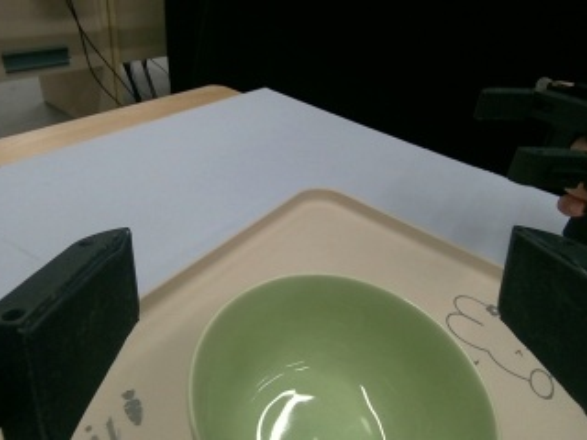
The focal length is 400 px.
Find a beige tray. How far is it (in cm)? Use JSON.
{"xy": [325, 233], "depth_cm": 34.1}
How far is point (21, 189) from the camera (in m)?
0.336
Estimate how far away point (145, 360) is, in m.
0.223
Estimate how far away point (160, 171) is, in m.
0.390
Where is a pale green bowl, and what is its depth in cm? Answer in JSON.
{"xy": [327, 363], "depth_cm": 21.5}
